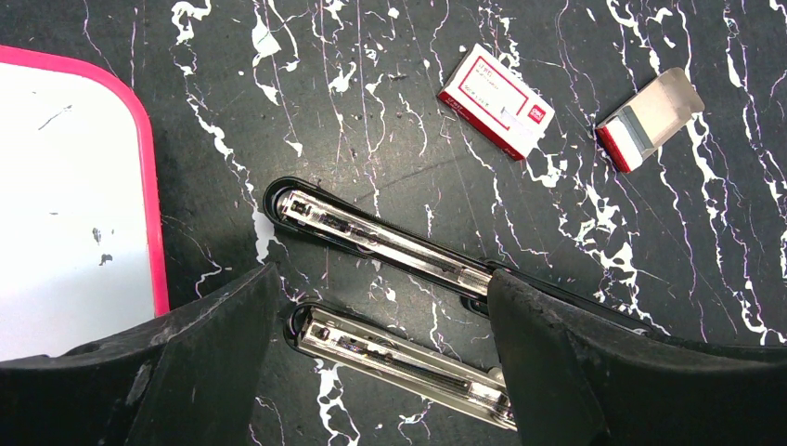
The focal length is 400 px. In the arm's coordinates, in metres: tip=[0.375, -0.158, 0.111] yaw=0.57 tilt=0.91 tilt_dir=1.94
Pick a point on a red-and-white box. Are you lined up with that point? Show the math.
Red-and-white box: at (487, 95)
Where the gripper would land, going straight down: (342, 256)
Gap right in the picture: about 0.088 m
Gap up in the picture: about 0.099 m
Picture right, in the arm's axes = (cos(yaw), sin(yaw)) = (cos(0.57), sin(0.57)) = (0.842, 0.540)
Picture up, in the arm's axes = (-sin(yaw), cos(yaw)) = (-0.540, 0.842)
Move = gap right * picture right + gap up * picture up = 0.088 * (0.842, 0.540) + 0.099 * (-0.540, 0.842) = (0.021, 0.131) m
New position = tip + move = (0.375, -0.158) + (0.021, 0.131) = (0.396, -0.027) m
Length of the move = sqrt(0.021^2 + 0.131^2) = 0.133 m
Lined up (within 0.02 m)? 0.133 >= 0.02, so no
